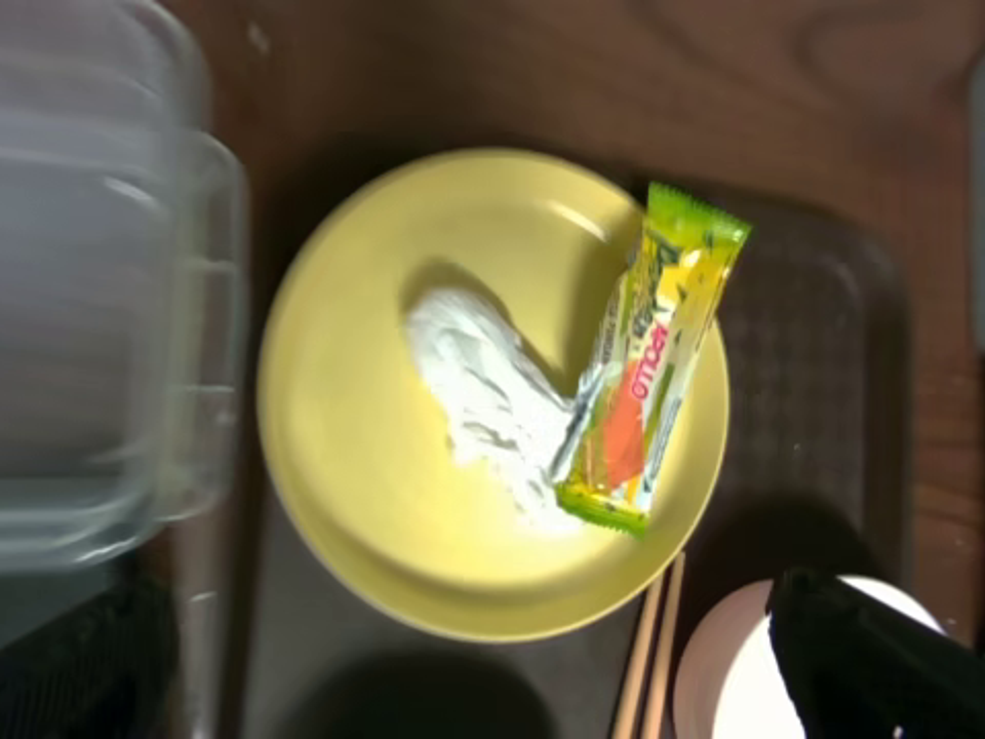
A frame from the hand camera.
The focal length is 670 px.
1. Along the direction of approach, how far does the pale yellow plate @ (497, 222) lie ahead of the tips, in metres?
0.196 m
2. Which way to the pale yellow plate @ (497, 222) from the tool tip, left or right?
right
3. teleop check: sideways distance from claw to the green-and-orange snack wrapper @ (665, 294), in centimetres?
right by 7.6 cm
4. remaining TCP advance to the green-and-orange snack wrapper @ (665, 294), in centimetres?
17.4 cm
